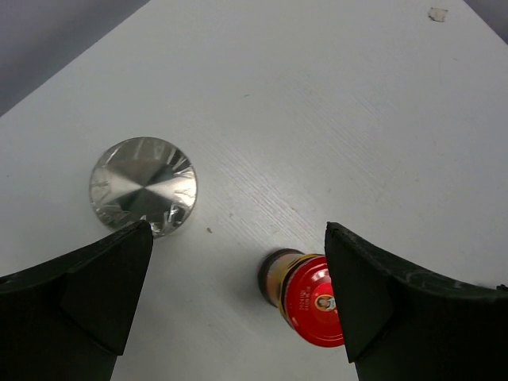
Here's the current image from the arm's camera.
The distance from the camera to the red-lidded dark jar near 313,300 is twenty-three centimetres.
The left/right displacement of the red-lidded dark jar near 313,300 relative to the tool tip is five centimetres right.
